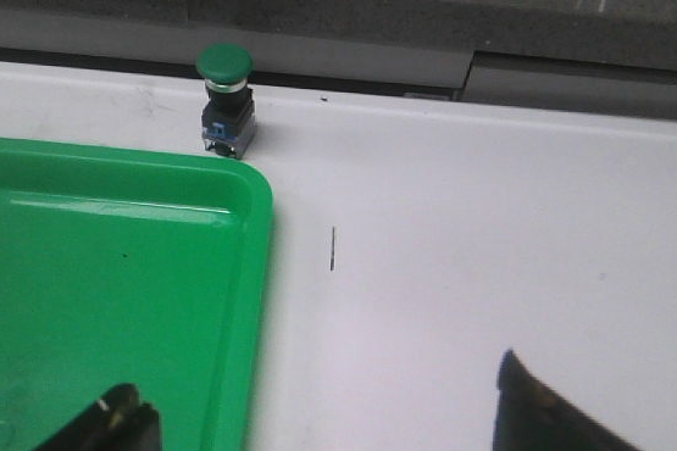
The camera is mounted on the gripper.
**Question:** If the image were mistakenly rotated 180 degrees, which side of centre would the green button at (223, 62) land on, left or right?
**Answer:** Right.

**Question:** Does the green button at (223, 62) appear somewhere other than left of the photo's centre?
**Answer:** No.

